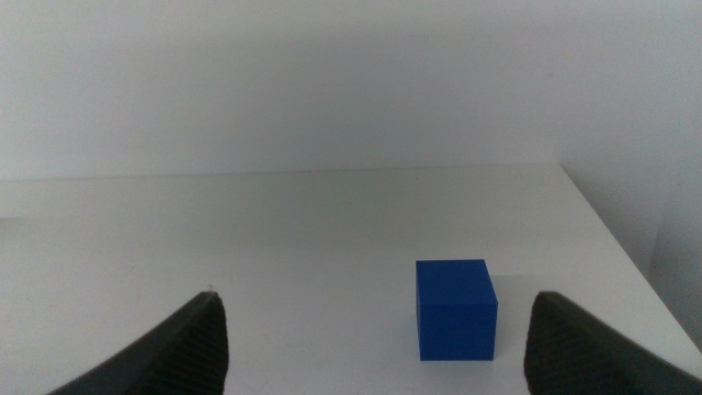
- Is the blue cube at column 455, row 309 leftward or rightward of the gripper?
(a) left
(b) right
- b
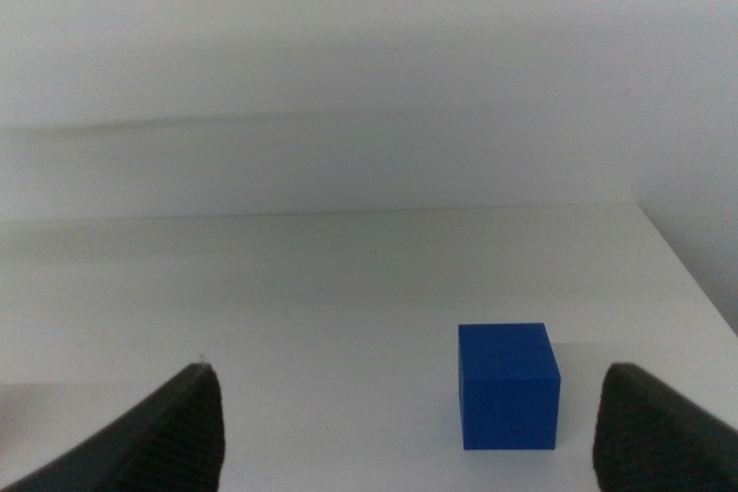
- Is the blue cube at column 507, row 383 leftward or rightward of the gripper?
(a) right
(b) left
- a
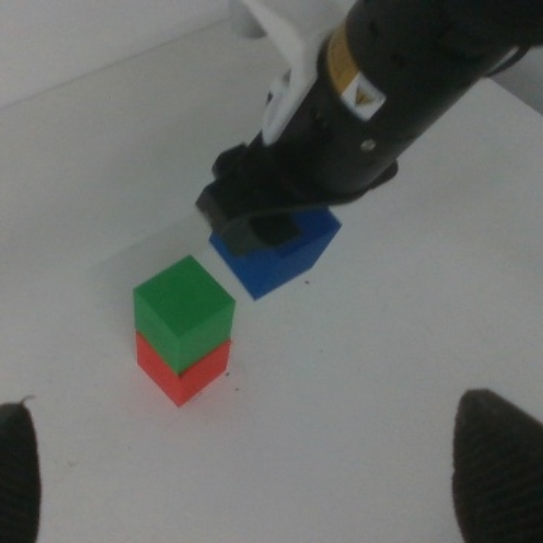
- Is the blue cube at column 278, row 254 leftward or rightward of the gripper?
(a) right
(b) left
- a
